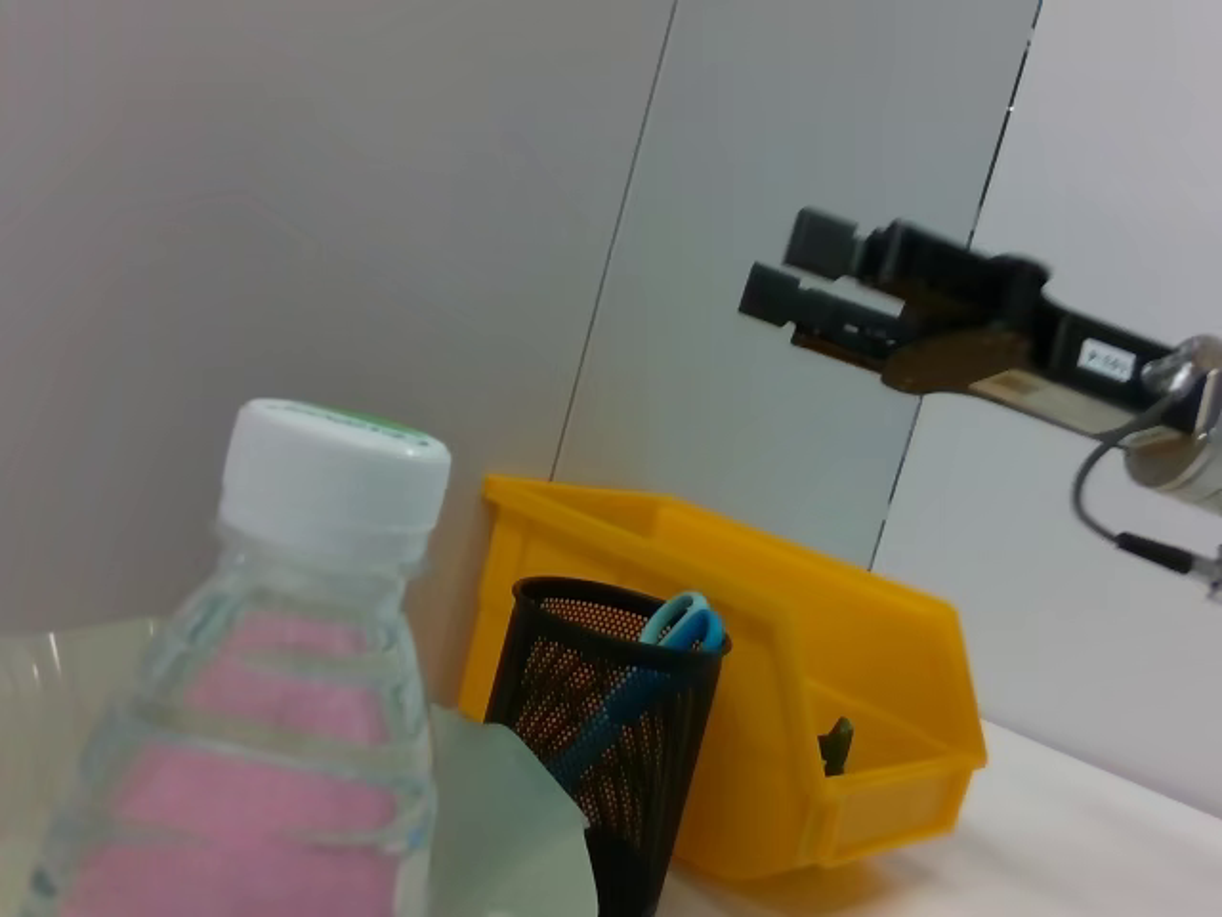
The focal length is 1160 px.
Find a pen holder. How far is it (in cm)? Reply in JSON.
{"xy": [602, 767], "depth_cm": 40.2}
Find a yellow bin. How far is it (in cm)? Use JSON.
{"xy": [764, 709], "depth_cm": 44.6}
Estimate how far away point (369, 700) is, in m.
0.169
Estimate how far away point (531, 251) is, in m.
0.544
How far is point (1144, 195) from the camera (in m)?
0.819
